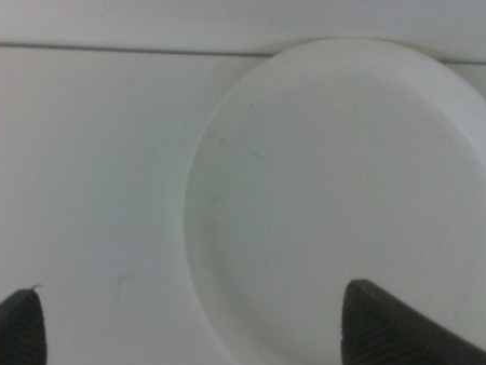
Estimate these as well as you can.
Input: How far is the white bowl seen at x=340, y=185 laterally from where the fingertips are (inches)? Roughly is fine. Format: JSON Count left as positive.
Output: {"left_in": -3}
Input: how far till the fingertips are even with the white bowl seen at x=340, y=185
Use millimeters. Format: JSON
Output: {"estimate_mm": 149}
